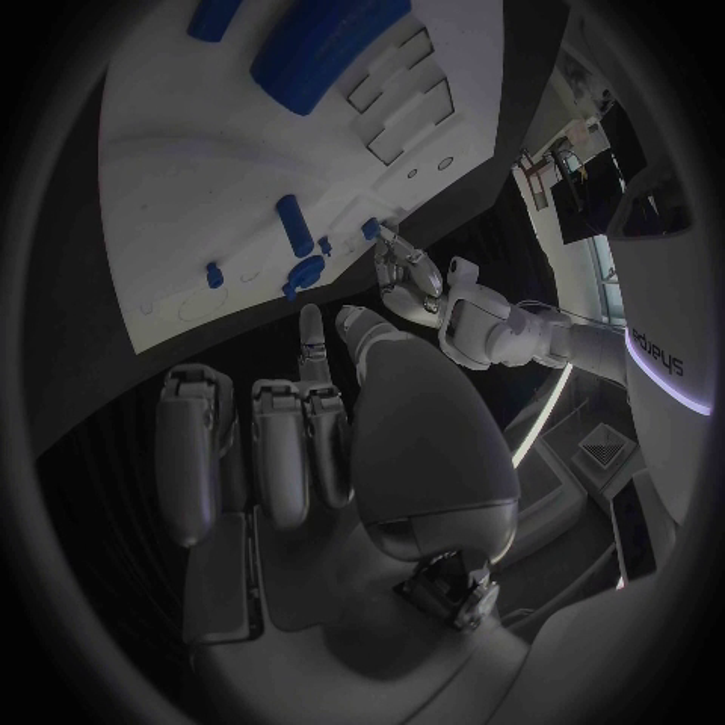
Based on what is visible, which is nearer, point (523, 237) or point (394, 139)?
point (394, 139)

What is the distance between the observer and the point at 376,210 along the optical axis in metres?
0.244

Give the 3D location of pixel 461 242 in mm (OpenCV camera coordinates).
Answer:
(706, -649, 1196)

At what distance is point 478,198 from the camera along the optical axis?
1.378 feet

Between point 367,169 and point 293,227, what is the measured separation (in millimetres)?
95

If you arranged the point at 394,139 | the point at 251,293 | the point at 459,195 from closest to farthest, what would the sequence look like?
1. the point at 394,139
2. the point at 251,293
3. the point at 459,195

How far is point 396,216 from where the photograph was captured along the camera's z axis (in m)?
0.300

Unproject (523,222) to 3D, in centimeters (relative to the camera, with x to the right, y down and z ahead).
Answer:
(143.8, -96.3, 126.2)

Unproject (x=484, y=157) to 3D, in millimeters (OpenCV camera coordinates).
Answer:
(196, -253, 219)

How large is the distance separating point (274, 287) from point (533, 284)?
1922 millimetres

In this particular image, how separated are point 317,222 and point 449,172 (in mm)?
200

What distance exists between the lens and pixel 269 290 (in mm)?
292

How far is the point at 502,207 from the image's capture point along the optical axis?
1235 millimetres

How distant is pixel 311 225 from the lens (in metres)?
0.205

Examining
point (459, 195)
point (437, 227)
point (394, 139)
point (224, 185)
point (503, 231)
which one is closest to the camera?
point (224, 185)

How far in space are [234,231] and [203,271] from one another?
0.137ft

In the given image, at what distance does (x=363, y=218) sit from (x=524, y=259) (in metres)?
1.785

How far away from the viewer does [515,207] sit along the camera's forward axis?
1.255 metres

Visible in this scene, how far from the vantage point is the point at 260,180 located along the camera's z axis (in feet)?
0.328

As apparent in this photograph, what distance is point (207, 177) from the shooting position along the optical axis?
0.239ft

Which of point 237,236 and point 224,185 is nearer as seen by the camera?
point 224,185

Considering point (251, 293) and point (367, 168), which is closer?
point (367, 168)

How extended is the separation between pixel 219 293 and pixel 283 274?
95 millimetres
